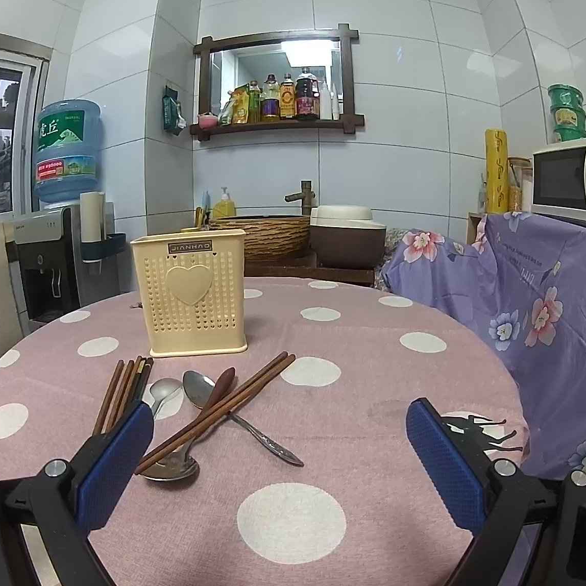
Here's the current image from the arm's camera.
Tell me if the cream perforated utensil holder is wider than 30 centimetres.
no

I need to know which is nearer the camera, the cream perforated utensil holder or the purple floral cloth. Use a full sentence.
For the cream perforated utensil holder versus the purple floral cloth, closer to the camera is the cream perforated utensil holder.

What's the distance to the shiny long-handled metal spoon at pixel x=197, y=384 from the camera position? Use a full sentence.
Seen from the camera, the shiny long-handled metal spoon at pixel x=197, y=384 lies at a depth of 31.2 centimetres.

